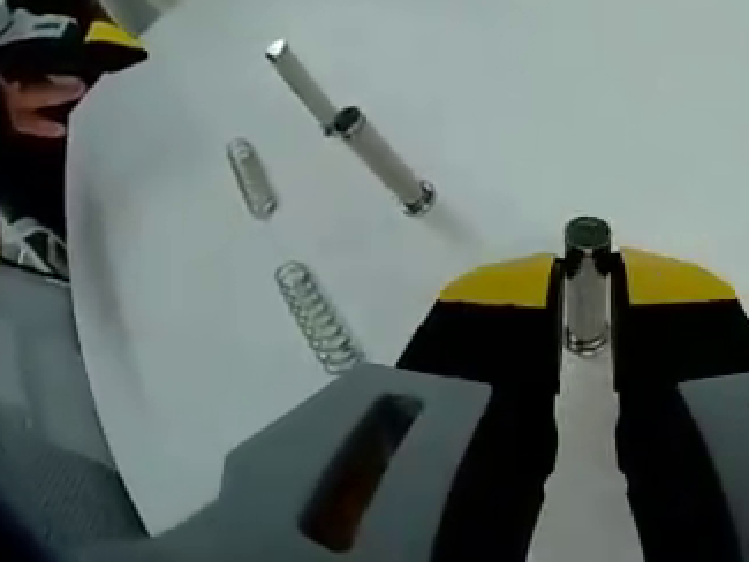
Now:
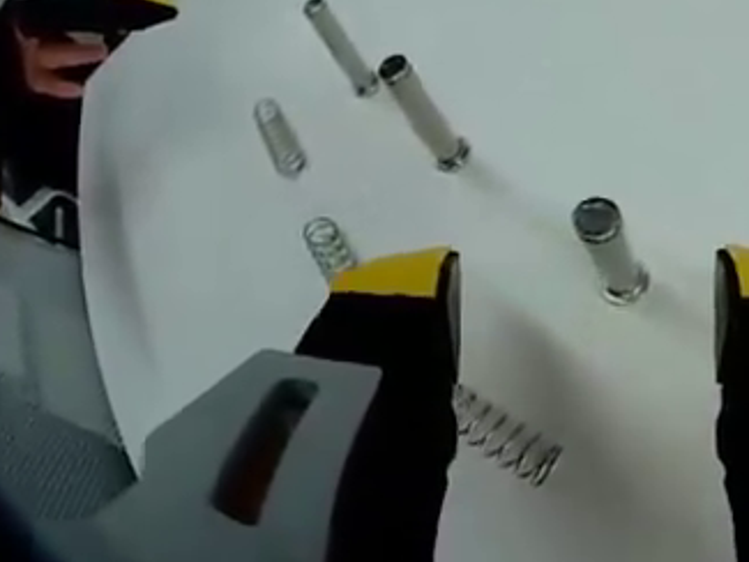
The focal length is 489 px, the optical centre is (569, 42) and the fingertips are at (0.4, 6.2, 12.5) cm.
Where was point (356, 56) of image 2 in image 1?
[322, 98]
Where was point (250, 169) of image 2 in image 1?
[224, 210]
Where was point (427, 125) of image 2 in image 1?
[390, 171]
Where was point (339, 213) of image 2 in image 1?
[309, 256]
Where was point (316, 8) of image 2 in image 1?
[279, 52]
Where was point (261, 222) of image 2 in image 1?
[237, 264]
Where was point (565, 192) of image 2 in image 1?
[529, 235]
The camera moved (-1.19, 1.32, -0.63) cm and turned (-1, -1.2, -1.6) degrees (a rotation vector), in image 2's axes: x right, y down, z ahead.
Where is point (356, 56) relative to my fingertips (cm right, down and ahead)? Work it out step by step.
Same point in image 1: (322, 98)
Lens distortion: too large to triangulate
Depth ~ 23.0 cm
Right of the camera ~ -10.7 cm
Down from the camera ~ 0.7 cm
From the fingertips = (right, down, depth) - fingertips = (-10.7, 0.7, 23.0) - (0.4, 6.2, 12.5) = (-11.1, -5.5, 10.5) cm
Is that point where the fingertips would close? no
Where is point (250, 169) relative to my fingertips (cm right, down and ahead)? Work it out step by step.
Same point in image 1: (224, 210)
Lens distortion: too large to triangulate
Depth ~ 21.7 cm
Right of the camera ~ -17.3 cm
Down from the camera ~ 6.9 cm
From the fingertips = (right, down, depth) - fingertips = (-17.3, 6.9, 21.7) - (0.4, 6.2, 12.5) = (-17.7, 0.7, 9.2) cm
Is that point where the fingertips would close? no
